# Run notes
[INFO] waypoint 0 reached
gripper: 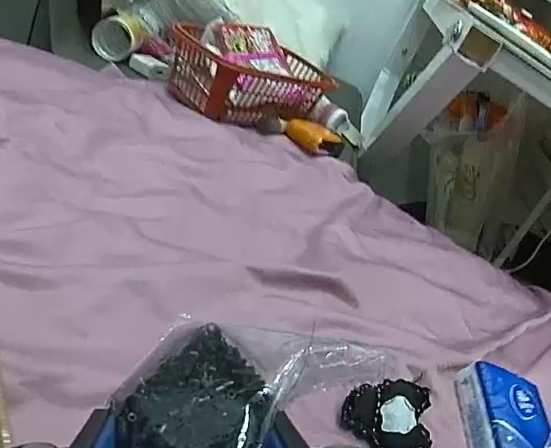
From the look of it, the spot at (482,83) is 98.6 cm from the camera.
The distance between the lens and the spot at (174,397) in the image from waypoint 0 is 13.3 cm.
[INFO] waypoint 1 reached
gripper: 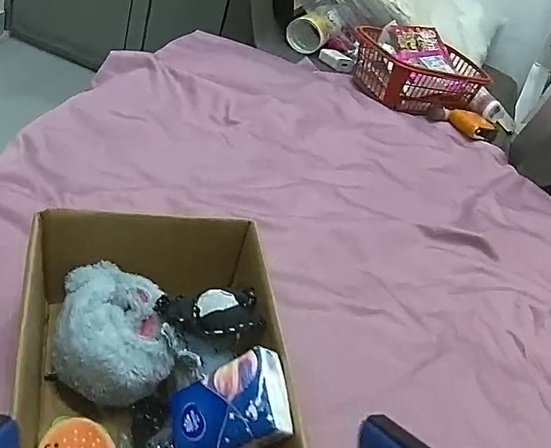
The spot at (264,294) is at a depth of 38.2 cm.
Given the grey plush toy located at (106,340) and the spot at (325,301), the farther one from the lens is the spot at (325,301).
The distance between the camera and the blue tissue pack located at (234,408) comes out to 31.5 cm.
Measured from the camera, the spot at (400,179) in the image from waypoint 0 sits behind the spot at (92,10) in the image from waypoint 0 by 39.1 cm.
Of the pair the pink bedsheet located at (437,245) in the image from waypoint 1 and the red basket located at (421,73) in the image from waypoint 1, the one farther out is the red basket.
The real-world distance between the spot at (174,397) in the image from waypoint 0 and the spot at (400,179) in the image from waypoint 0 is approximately 105.6 cm.
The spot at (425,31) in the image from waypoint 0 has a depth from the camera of 99.7 cm.
